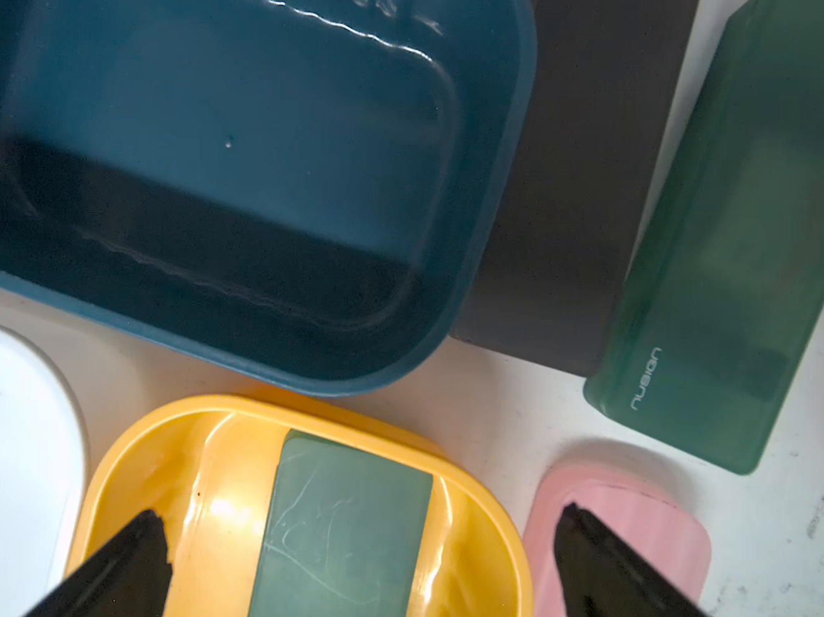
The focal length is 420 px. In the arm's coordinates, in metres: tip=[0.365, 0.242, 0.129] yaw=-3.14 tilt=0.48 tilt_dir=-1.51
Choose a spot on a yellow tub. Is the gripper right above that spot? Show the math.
Yellow tub: pixel (212, 439)
Going straight down, the gripper lands at: (367, 445)
Gap right in the image: about -0.078 m
Gap up in the image: about -0.018 m
Image right, in the arm's axes = (cos(yaw), sin(yaw)) = (cos(-3.14), sin(-3.14)) = (-1.000, -0.002)
Image up, in the arm's axes = (-sin(yaw), cos(yaw)) = (0.002, -1.000)
Move = gap right * image right + gap up * image up = -0.078 * (-1.000, -0.002) + (-0.018) * (0.002, -1.000) = (0.078, 0.018) m
New position = tip + move = (0.365, 0.242) + (0.078, 0.018) = (0.443, 0.260) m
Length of the move = sqrt(0.078^2 + 0.018^2) = 0.080 m
Lined up (within 0.02 m)? 0.080 >= 0.02, so no
